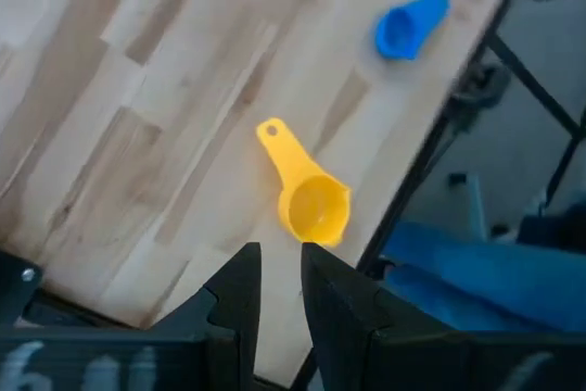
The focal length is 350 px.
What's the remaining forward stroke to the yellow measuring cup near column 314, row 196? Answer: 26.3 centimeters
How far is the handle near column 295, row 166 in front of your fingers, counting only the direction they point? Answer: 23.6 centimeters
What's the left-right separation from the fingertips to the yellow measuring cup near column 314, row 196? Answer: right 5.5 centimeters
The gripper needs to line up with the handle near column 295, row 166; what side-to-side move does that take? Answer: right 3.1 centimeters
